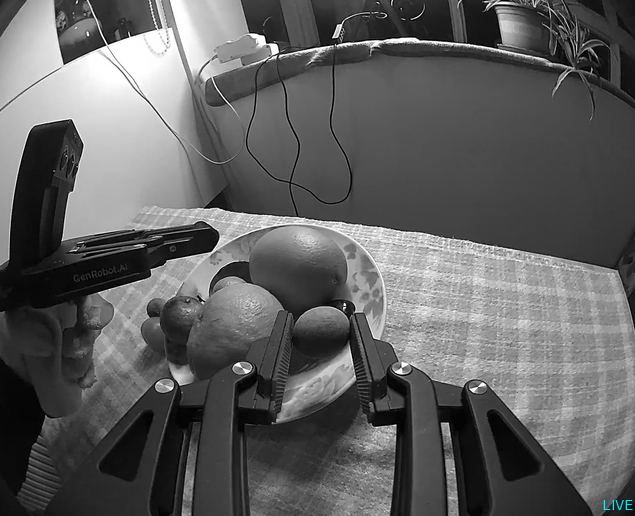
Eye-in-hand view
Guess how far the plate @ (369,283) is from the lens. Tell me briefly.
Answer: Estimated at 18.4 cm.
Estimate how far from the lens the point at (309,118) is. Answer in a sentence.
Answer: It's 46.8 cm away.
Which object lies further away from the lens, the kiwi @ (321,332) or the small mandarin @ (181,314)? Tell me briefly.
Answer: the small mandarin
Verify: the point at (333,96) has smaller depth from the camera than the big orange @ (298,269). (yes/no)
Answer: No
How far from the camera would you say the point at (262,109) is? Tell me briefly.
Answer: 48.4 cm.
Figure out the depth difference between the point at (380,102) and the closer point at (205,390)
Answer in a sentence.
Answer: That's about 33.0 cm.
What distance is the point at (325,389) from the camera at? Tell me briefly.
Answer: Roughly 13.6 cm from the viewpoint.
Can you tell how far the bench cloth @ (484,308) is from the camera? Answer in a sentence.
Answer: I'd say 17.5 cm.
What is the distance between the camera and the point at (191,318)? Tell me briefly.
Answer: 16.4 cm.
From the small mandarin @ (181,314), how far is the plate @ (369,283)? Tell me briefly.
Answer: Around 13.9 cm.
